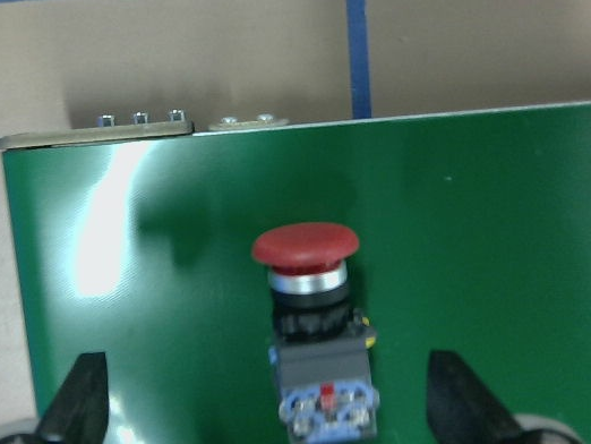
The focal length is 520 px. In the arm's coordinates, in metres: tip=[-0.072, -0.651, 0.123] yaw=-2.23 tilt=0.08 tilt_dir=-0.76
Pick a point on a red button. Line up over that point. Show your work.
Red button: at (300, 248)
Where the gripper would land: (261, 307)
Gap right in the picture ≈ 0.015 m
Gap up in the picture ≈ 0.027 m
Picture right, in the arm's axes = (cos(yaw), sin(yaw)) = (cos(-2.23), sin(-2.23)) = (-0.612, -0.790)
Picture up, in the arm's axes = (-sin(yaw), cos(yaw)) = (0.790, -0.612)
Move = gap right * picture right + gap up * picture up = 0.015 * (-0.612, -0.790) + 0.027 * (0.790, -0.612) = (0.012, -0.028) m
New position = tip + move = (-0.072, -0.651) + (0.012, -0.028) = (-0.060, -0.679) m
Distance to move = sqrt(0.012^2 + (-0.028)^2) = 0.030 m
Already lined up (within 0.02 m)? 0.030 >= 0.02, so no
